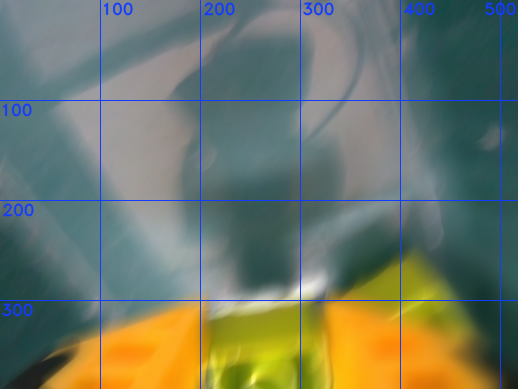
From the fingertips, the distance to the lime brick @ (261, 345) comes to 14 mm.
